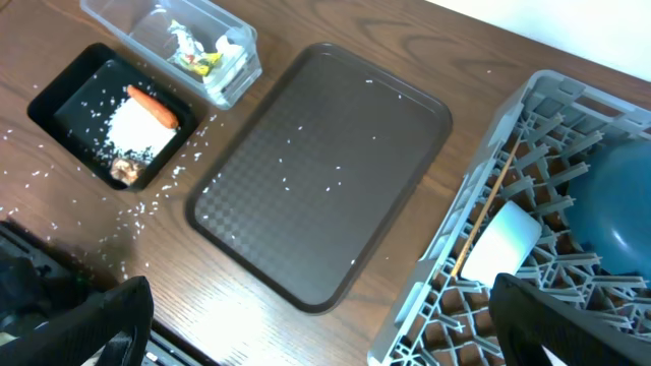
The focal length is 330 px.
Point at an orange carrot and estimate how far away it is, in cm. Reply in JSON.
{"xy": [161, 113], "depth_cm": 57.6}
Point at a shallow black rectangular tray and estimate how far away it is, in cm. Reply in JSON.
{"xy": [94, 79], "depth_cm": 63.6}
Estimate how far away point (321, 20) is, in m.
0.640
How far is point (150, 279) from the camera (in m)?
0.523
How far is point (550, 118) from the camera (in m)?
0.507
